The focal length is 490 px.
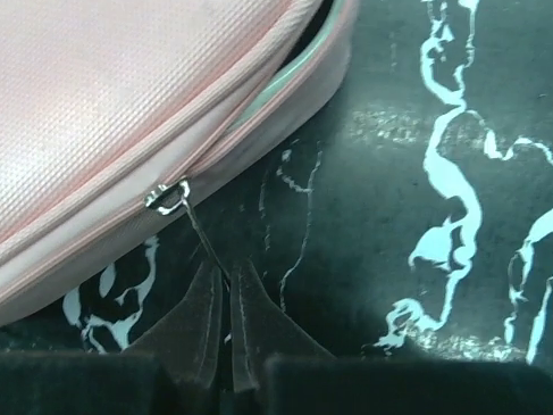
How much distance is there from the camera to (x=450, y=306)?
0.199 metres

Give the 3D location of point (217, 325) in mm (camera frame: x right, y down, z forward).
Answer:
(-12, 23, 94)

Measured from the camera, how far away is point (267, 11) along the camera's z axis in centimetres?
11.7

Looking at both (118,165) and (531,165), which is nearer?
(118,165)

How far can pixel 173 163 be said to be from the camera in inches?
4.81

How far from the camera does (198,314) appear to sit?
9.8 cm

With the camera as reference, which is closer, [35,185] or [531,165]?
[35,185]

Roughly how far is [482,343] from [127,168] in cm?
15.4

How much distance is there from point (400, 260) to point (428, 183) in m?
0.033

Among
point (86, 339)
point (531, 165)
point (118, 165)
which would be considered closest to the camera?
point (118, 165)

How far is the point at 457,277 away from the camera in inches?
7.84

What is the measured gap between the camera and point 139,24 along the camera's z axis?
119 millimetres

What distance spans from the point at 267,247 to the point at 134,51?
10.9 cm

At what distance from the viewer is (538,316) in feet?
0.643

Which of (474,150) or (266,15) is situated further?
(474,150)

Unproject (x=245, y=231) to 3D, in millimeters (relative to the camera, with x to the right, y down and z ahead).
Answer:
(-13, 10, 209)

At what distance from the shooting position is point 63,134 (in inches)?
4.63

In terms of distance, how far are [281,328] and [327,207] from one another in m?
0.116

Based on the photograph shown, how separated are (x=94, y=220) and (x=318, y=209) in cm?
10.4

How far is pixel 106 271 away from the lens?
0.215 metres

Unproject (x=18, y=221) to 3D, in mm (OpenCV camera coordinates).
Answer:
(-65, 3, 119)

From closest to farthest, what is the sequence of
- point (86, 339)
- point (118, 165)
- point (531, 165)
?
1. point (118, 165)
2. point (531, 165)
3. point (86, 339)

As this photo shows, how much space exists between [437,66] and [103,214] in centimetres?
14.4
